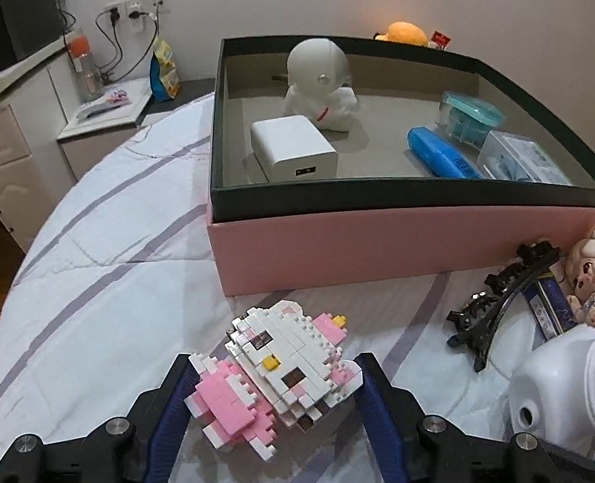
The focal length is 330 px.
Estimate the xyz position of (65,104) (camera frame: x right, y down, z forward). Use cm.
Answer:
(-77.0, -49.5, 85.4)

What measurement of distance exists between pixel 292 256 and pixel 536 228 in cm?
13.3

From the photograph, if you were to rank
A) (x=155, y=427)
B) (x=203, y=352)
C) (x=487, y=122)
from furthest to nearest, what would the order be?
(x=487, y=122), (x=203, y=352), (x=155, y=427)

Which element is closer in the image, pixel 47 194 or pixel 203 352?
pixel 203 352

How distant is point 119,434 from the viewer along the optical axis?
62mm

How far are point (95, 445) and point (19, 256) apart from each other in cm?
148.3

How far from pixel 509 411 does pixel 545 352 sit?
36 millimetres

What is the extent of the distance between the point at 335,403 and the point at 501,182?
0.11 meters

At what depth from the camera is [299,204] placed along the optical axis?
0.12 meters

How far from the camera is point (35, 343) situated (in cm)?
11.7

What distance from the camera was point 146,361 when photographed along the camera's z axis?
0.12m

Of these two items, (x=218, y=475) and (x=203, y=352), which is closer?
(x=218, y=475)

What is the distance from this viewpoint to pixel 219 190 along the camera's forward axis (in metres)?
0.11

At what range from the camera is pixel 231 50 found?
0.858 feet

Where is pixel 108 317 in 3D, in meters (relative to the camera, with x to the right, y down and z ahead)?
(-0.086, 0.033, 0.130)

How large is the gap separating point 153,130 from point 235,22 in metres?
1.03

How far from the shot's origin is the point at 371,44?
0.28 meters

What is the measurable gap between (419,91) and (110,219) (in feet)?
1.03

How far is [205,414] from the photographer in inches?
3.49

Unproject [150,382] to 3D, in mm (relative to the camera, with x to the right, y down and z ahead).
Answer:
(-58, 55, 113)

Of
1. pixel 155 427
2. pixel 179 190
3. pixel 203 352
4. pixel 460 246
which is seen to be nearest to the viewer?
pixel 155 427

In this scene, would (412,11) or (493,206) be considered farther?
(412,11)

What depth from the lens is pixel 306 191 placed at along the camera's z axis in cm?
11.3
